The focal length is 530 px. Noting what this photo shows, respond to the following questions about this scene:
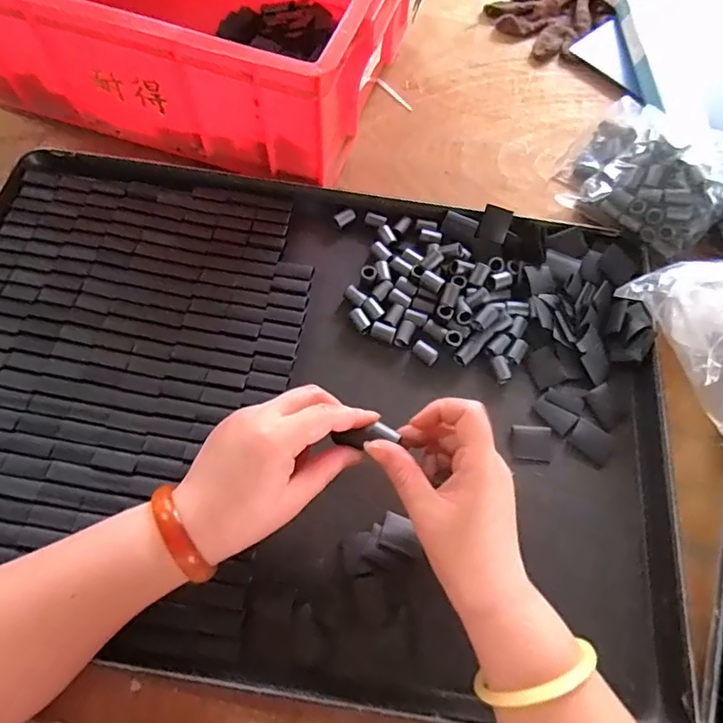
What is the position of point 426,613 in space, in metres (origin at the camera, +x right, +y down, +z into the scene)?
(0.045, 0.170, 0.374)

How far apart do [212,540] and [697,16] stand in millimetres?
765

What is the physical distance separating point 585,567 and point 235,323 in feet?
1.071

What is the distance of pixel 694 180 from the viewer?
44.7 centimetres

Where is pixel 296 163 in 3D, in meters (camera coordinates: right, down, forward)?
(-0.061, -0.187, 0.479)

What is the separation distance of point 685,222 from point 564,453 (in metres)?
0.234

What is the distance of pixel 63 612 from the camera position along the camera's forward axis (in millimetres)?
297

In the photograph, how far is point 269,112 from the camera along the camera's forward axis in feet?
1.415

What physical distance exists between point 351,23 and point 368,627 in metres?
0.447

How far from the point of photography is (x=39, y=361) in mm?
419

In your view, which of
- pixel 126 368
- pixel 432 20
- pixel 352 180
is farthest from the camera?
pixel 432 20

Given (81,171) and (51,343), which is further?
(81,171)

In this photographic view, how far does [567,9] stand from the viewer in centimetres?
63.0

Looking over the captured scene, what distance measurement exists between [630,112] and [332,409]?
18.04 inches

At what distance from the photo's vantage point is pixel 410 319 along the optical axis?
0.451 metres

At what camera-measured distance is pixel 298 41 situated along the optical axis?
547mm

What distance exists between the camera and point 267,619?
367 mm

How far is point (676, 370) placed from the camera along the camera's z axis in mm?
452

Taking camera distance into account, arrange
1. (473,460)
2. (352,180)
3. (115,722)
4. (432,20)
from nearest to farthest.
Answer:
(473,460) < (115,722) < (352,180) < (432,20)

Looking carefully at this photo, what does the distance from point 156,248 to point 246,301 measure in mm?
99

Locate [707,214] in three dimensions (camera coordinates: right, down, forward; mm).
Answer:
(307, -131, 455)

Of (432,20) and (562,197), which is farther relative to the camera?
(432,20)

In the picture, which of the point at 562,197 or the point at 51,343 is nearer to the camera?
the point at 51,343
